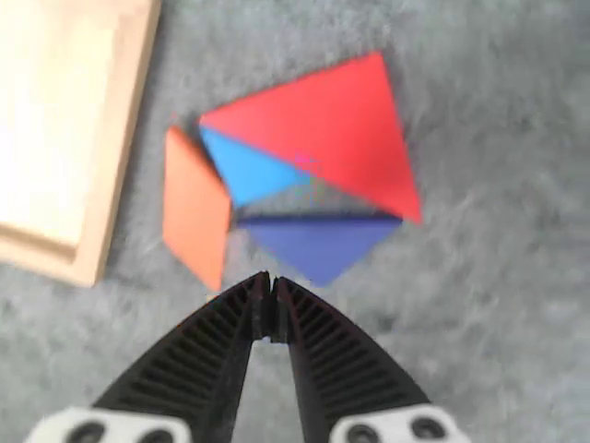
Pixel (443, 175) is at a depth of 0.169m.
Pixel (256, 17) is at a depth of 0.144m.
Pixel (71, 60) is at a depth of 0.149m.
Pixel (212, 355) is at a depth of 0.092m.
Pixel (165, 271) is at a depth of 0.191m.
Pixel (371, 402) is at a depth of 0.082m.
